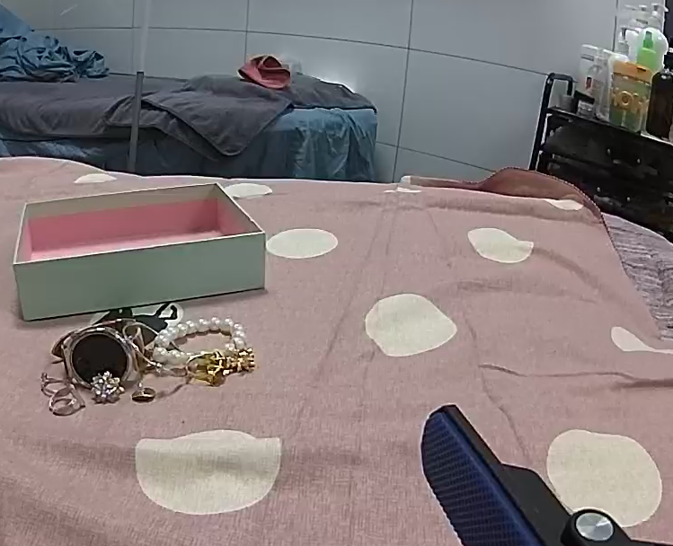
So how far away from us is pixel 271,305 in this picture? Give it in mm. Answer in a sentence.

In this image, the depth of pixel 271,305 is roughly 421 millimeters.

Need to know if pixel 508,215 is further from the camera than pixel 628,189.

no

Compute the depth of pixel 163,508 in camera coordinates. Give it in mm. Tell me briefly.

The depth of pixel 163,508 is 217 millimeters.

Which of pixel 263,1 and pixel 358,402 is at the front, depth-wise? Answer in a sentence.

When pixel 263,1 and pixel 358,402 are compared by distance to the camera, the closer is pixel 358,402.

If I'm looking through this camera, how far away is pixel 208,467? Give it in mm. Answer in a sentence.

Seen from the camera, pixel 208,467 lies at a depth of 242 millimeters.

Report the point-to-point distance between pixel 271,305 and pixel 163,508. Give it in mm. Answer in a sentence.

The actual distance between pixel 271,305 and pixel 163,508 is close to 220 millimeters.

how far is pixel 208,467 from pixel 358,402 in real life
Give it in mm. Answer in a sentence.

The real-world distance between pixel 358,402 and pixel 208,467 is approximately 98 millimeters.

